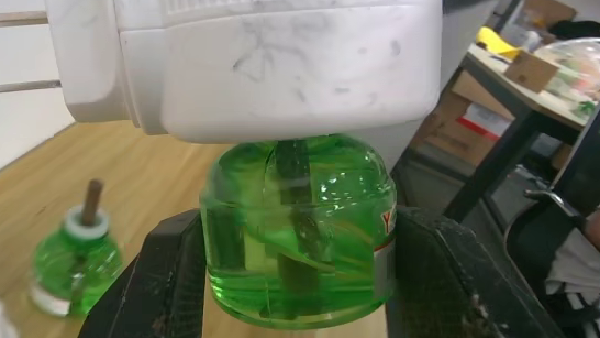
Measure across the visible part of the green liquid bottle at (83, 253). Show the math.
Physical span ~ 5.6 cm
Endpoints: (39, 307), (108, 224)
Span in the image = sqrt((108 - 39)**2 + (307 - 224)**2) = 108 px
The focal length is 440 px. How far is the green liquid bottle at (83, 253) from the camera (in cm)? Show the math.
Depth = focal length * physical span / span in the image = 440 * 5.6 / 108 = 22.8 cm
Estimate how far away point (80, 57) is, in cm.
6.8
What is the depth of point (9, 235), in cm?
25.8
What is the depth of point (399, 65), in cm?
6.2
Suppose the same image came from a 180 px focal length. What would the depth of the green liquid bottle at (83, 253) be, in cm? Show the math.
Depth = focal length * physical span / span in the image = 180 * 5.6 / 108 = 9.3 cm
